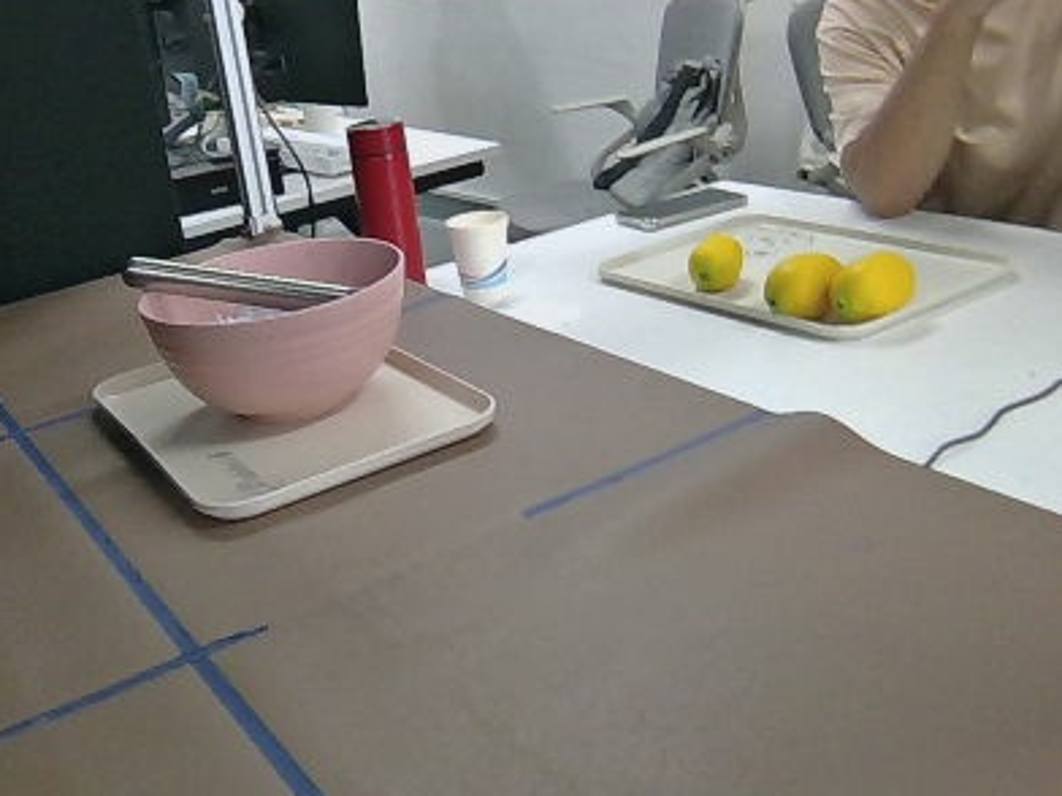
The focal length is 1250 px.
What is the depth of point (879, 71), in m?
1.527
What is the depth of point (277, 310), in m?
0.927
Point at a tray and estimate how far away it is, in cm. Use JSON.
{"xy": [237, 469], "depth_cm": 84.6}
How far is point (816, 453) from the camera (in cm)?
74.4
